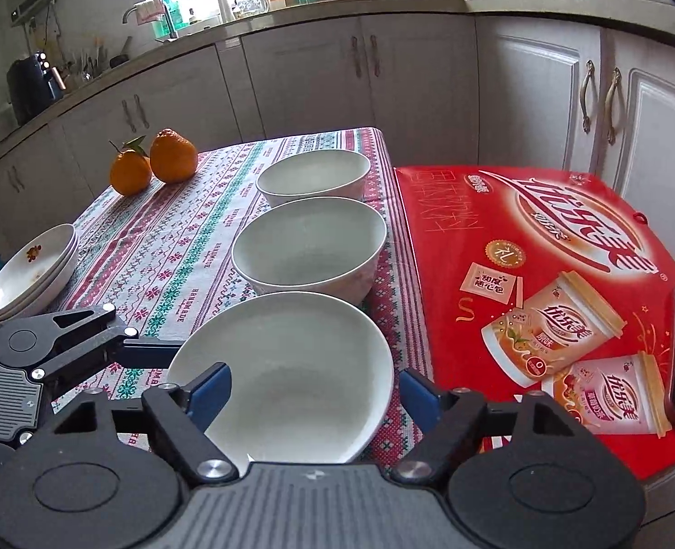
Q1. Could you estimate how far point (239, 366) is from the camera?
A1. 16.5 centimeters

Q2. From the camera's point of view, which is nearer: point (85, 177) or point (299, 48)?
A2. Point (299, 48)

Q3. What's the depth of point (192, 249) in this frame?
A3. 34.4 centimeters

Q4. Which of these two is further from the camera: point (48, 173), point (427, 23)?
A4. Point (48, 173)

